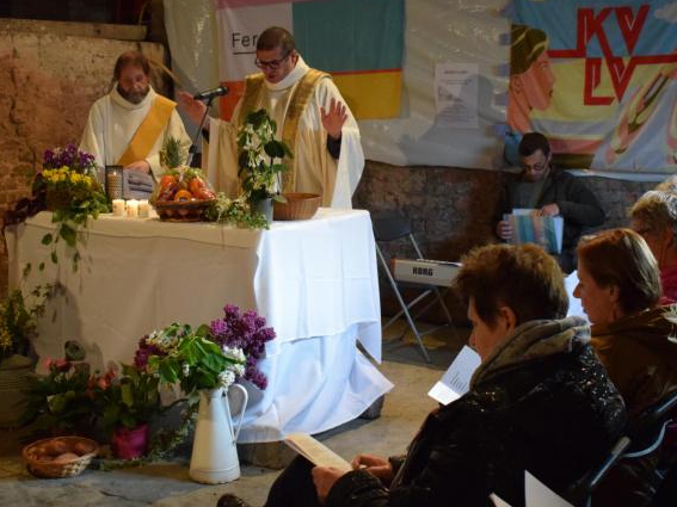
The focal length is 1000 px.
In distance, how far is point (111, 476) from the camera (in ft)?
12.7

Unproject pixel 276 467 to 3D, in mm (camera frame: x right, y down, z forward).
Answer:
(-249, 856, 3995)

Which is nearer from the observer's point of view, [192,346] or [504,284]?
[504,284]

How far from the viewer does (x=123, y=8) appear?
8.10m

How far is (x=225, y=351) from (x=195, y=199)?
72cm

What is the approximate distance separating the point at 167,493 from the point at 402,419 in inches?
51.4

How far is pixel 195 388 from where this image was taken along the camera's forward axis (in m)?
3.73

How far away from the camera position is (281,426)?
4.00 metres

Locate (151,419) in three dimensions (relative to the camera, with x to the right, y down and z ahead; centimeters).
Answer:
(-78, 69, 413)

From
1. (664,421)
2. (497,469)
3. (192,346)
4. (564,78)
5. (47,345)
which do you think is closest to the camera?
(497,469)

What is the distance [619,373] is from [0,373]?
2930 millimetres

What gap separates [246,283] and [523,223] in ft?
6.74

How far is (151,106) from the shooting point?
5.44m

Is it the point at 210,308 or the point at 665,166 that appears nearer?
the point at 210,308

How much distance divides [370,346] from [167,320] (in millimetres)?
977

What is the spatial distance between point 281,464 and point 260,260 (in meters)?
0.84

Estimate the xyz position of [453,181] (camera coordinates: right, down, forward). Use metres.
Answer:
(0.72, -0.45, 6.28)

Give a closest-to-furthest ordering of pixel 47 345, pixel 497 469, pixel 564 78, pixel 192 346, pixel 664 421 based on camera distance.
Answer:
pixel 497 469 < pixel 664 421 < pixel 192 346 < pixel 47 345 < pixel 564 78

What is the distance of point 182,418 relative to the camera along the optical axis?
4205mm

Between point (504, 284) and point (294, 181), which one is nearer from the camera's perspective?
point (504, 284)

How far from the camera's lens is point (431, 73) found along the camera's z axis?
6124mm

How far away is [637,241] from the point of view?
2.47m

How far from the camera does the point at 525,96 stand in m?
5.80
